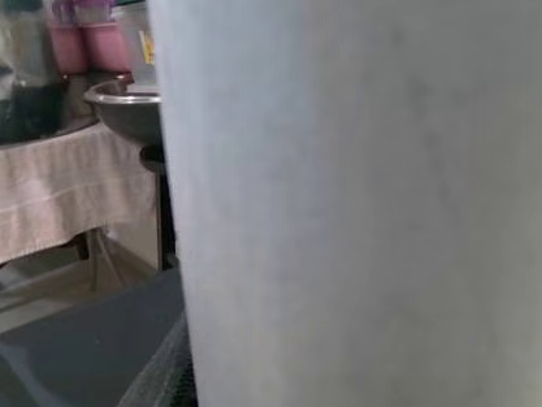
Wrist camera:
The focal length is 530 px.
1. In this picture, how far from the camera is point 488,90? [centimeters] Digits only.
4.1
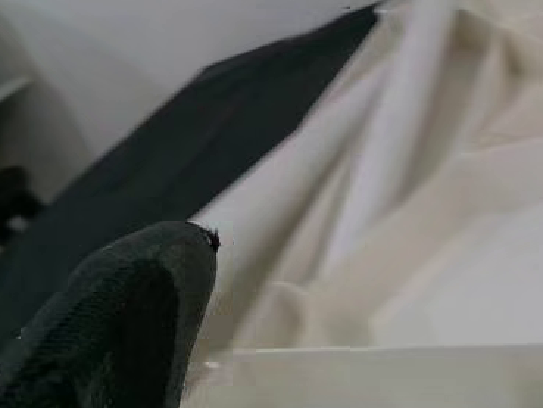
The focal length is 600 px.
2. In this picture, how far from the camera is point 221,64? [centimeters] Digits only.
82.6
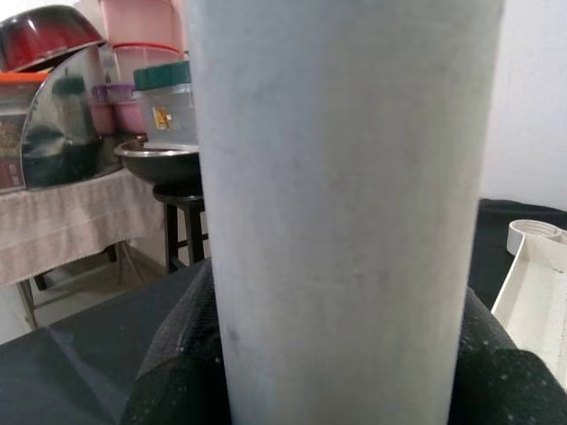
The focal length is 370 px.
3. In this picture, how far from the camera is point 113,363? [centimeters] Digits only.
35.1
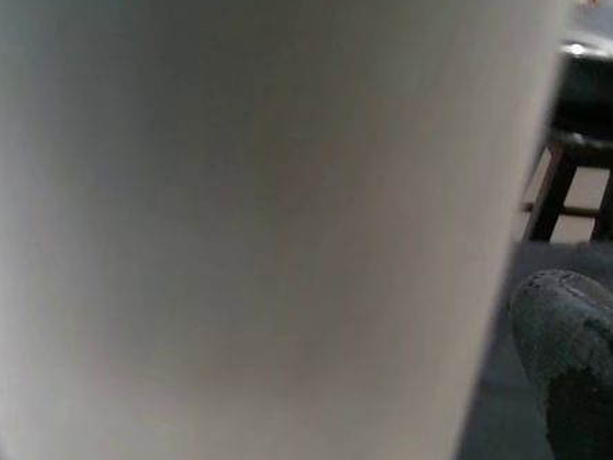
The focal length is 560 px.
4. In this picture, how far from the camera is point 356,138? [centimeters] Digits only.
5.7
